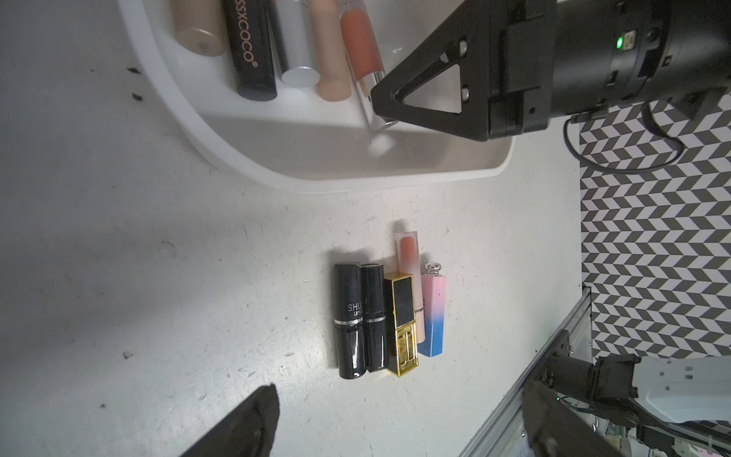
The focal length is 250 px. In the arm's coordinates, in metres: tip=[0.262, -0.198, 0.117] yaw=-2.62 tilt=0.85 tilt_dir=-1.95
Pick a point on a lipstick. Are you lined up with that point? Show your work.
Lipstick: pixel (362, 43)
Spot straight below the gripper: (288, 328)
Error right in the image ≈ 0.037 m
Error up in the image ≈ 0.181 m
Image right, in the arm's axes = (cos(yaw), sin(yaw)) = (cos(-2.62), sin(-2.62)) = (-0.867, -0.498)
Image up, in the arm's axes = (-sin(yaw), cos(yaw)) = (0.498, -0.867)
Move = error right × image right + error up × image up = 0.037 × (-0.867, -0.498) + 0.181 × (0.498, -0.867) = (0.058, -0.175) m
Target = tip + move = (0.262, -0.198) + (0.058, -0.175) = (0.320, -0.373) m
Distance to move = √(0.058² + (-0.175)²) = 0.184 m
Lined up (within 0.02 m)? 0.184 ≥ 0.02, so no
